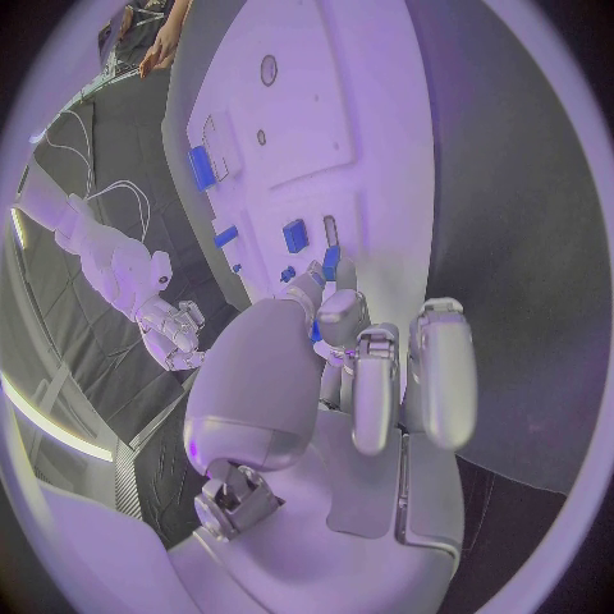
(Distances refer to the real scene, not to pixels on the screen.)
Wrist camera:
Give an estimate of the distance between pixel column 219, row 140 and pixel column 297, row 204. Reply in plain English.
My estimate is 4.8 inches.
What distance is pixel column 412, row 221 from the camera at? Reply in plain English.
I'd say 3.7 inches.
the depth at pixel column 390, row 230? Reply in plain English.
4.3 inches.
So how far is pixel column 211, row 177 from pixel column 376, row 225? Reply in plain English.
roughly 10.4 inches
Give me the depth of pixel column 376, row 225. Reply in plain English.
About 4.5 inches.
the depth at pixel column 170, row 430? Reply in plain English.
31.6 inches.
